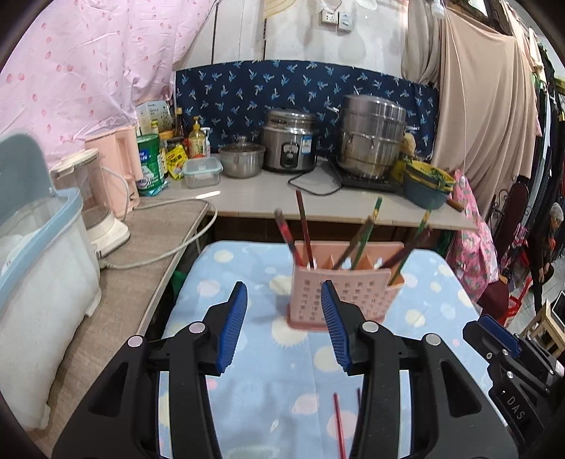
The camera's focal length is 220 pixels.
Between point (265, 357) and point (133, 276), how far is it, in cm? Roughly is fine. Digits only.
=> 28
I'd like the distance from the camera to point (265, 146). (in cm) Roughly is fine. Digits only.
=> 84
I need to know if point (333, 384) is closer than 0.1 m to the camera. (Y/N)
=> N
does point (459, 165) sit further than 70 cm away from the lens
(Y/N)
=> Y
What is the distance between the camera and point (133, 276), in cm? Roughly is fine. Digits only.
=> 33
